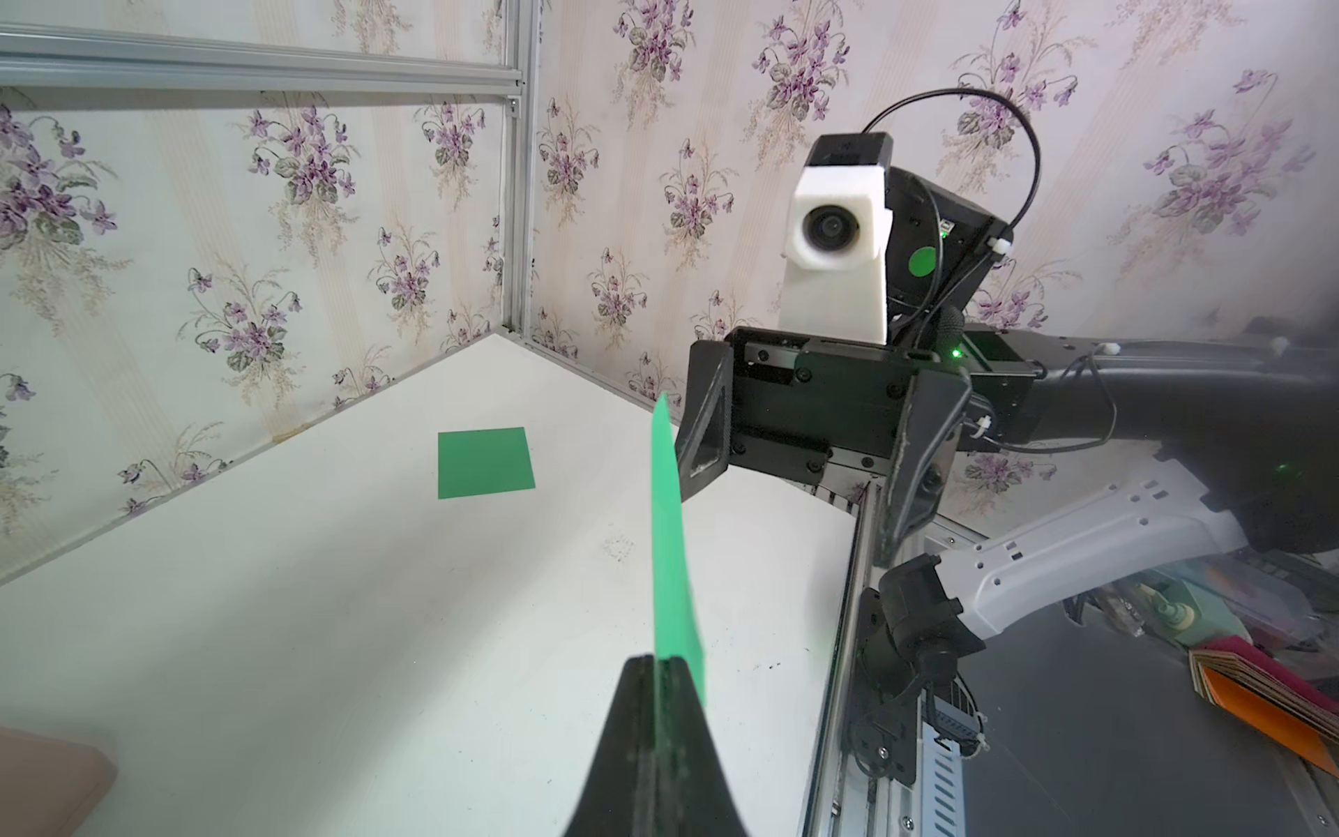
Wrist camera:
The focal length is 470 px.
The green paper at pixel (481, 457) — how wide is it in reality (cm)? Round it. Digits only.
12
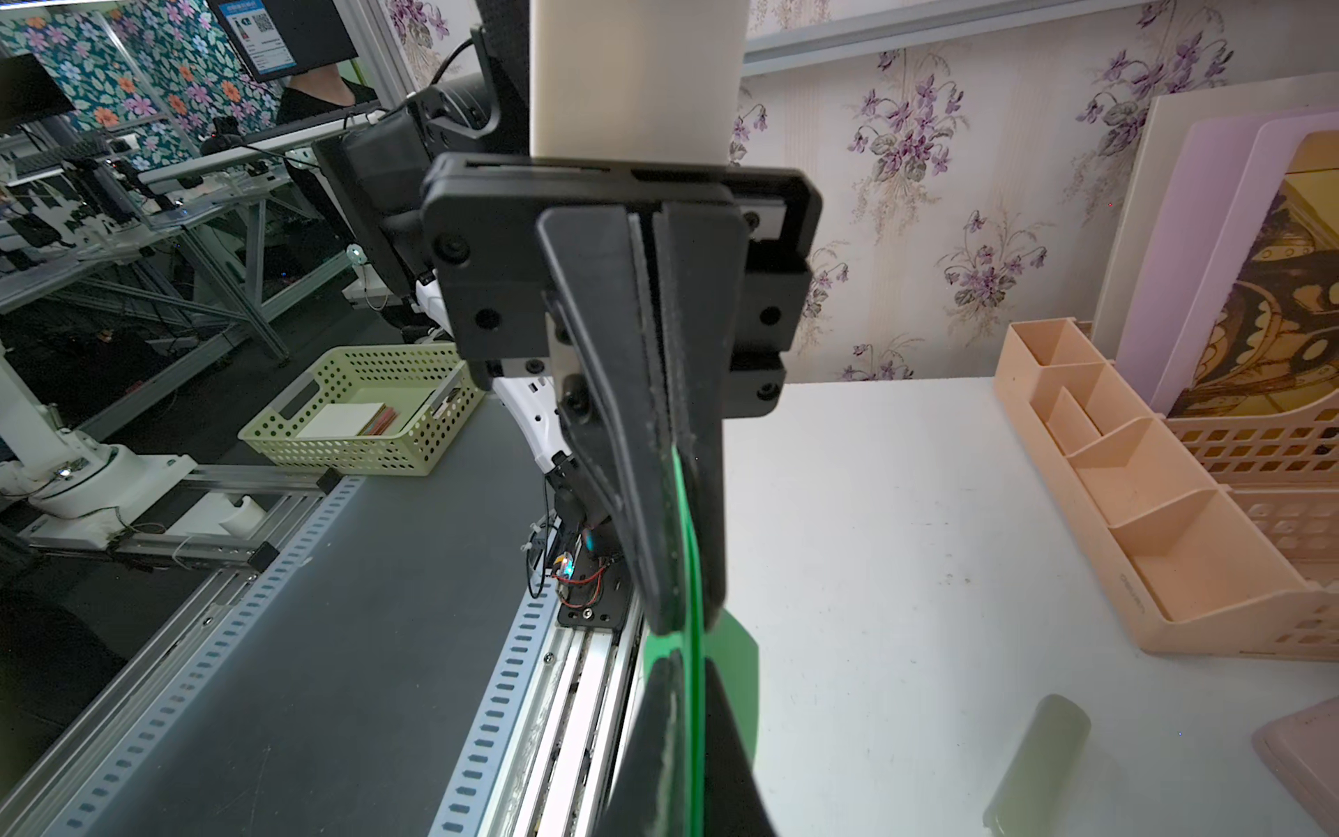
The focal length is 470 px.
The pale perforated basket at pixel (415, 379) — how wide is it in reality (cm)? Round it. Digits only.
31
